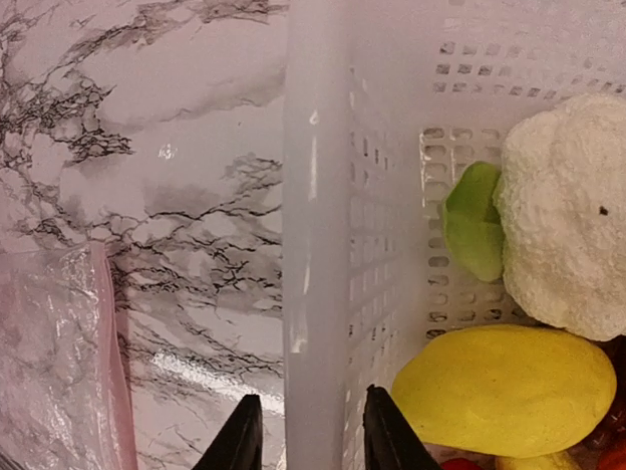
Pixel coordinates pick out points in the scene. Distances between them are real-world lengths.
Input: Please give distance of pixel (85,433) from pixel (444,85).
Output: Just about 14.5 inches.
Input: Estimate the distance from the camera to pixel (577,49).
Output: I'd estimate 6.1 inches.
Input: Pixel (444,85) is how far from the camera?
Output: That's 6.6 inches.
